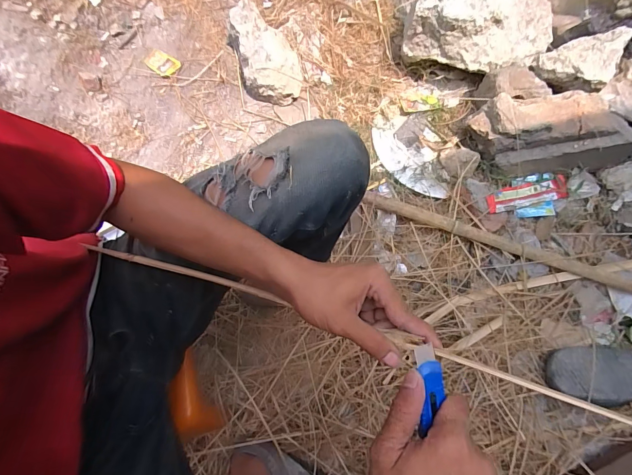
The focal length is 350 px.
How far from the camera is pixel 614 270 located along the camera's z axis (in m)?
0.794

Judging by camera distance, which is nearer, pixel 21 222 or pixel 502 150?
pixel 21 222

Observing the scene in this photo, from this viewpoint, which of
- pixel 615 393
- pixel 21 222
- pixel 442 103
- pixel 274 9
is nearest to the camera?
pixel 21 222

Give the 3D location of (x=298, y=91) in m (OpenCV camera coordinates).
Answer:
(-0.049, -0.415, 0.983)

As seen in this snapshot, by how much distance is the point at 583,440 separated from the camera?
2.310 ft

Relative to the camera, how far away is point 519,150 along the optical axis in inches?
32.48

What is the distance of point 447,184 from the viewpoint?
0.889 m

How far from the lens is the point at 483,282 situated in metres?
0.825

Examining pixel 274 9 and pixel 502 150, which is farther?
pixel 274 9

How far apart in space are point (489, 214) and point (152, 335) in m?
0.766

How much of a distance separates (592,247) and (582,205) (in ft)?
0.337

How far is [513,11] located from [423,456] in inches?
41.38

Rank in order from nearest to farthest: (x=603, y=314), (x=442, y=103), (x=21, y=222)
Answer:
(x=21, y=222) → (x=603, y=314) → (x=442, y=103)

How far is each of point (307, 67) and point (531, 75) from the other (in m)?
0.586

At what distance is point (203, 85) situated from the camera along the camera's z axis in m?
1.020

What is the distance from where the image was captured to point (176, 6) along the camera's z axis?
3.503 feet

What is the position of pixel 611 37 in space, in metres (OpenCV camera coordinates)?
(0.710, -0.481, 0.832)

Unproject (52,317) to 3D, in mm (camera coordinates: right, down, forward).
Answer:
(-248, 75, 326)

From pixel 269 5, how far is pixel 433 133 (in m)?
0.663

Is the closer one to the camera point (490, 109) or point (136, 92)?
point (490, 109)

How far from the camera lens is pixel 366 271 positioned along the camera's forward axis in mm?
326

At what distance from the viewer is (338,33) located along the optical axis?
1.066 meters

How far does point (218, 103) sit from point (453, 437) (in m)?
1.010
